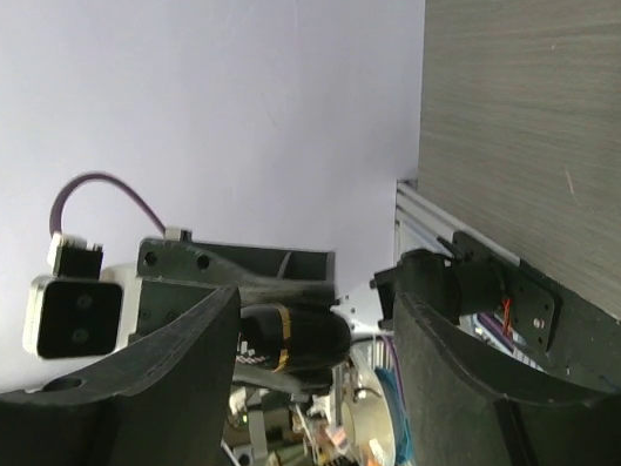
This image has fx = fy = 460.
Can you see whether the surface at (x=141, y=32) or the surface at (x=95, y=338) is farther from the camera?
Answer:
The surface at (x=141, y=32).
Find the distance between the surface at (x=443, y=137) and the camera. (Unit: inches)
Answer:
24.8 inches.
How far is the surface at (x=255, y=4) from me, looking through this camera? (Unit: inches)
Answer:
25.6 inches.
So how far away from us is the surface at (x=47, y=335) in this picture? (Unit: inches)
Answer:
9.2 inches.
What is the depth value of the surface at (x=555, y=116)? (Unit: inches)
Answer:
16.5 inches.
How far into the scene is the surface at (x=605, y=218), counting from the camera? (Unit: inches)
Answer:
14.9 inches.
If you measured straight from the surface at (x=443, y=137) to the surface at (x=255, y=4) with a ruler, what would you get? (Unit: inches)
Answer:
12.7 inches.
